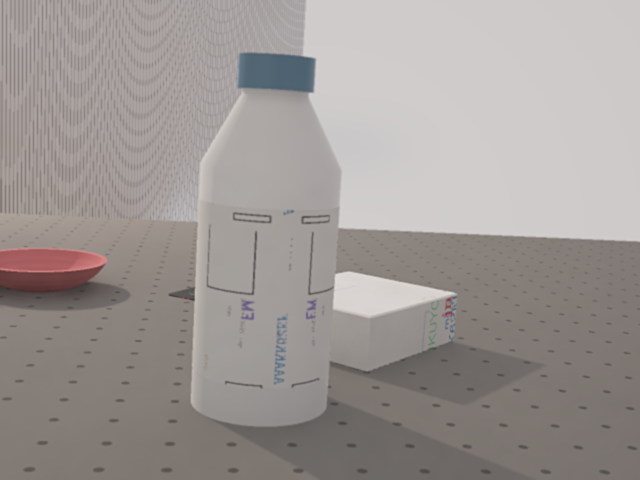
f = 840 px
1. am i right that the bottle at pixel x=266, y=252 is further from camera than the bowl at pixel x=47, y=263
no
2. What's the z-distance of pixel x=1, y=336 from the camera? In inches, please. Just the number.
16.3
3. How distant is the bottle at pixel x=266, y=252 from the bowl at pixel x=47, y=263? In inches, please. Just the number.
11.7
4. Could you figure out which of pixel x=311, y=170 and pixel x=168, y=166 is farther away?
pixel x=168, y=166
